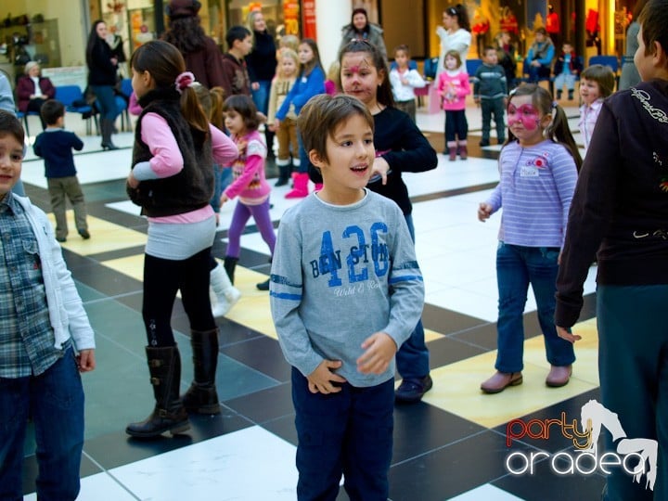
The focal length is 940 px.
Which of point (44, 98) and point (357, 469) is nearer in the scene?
point (357, 469)

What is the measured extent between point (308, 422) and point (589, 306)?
11.4ft

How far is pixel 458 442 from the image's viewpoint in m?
4.04

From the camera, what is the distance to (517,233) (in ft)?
14.5

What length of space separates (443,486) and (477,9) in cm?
2272

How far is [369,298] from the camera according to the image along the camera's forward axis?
9.21ft

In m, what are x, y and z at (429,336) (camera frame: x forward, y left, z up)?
(5.53, -0.56, -0.51)

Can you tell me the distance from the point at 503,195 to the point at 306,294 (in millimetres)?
1986

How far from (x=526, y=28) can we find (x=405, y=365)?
70.2ft

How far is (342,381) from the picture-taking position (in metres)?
2.81

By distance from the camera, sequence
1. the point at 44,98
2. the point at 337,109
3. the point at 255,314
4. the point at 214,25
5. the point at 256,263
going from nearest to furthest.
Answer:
the point at 337,109 < the point at 255,314 < the point at 256,263 < the point at 44,98 < the point at 214,25

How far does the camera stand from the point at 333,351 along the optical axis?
2816 mm

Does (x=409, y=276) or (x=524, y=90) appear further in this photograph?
(x=524, y=90)

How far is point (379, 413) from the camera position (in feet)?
9.46

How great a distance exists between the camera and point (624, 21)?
21.9 meters

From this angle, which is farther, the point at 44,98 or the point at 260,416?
the point at 44,98

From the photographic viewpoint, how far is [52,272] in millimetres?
2988

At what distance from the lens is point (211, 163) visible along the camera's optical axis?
14.0 feet

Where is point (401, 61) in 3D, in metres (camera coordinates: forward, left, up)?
(13.84, -0.99, 2.79)

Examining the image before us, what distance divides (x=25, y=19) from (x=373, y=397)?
14997 millimetres

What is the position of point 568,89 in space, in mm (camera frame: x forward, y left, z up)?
(20266, -5067, 3482)

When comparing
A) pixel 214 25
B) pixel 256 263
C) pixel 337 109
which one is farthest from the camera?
pixel 214 25

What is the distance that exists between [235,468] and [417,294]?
1488 mm
